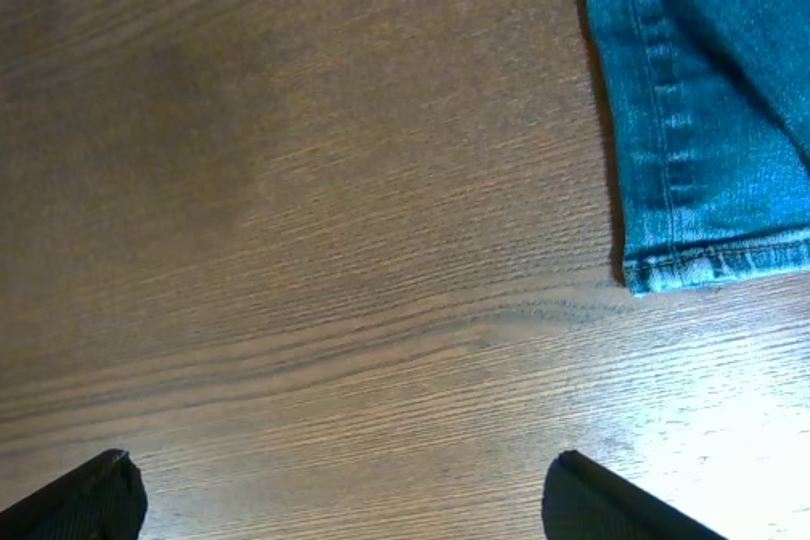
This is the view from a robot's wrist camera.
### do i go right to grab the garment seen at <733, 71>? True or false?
true

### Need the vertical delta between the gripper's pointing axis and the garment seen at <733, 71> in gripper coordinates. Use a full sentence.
In the gripper frame, the vertical correction needed to align with the garment seen at <733, 71> is 6.5 centimetres up.

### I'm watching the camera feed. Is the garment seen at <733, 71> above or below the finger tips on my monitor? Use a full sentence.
In the camera image, the garment seen at <733, 71> is above the finger tips.

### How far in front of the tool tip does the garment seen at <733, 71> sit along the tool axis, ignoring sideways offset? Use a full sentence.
The axial distance from the jaws to the garment seen at <733, 71> is 13.3 centimetres.

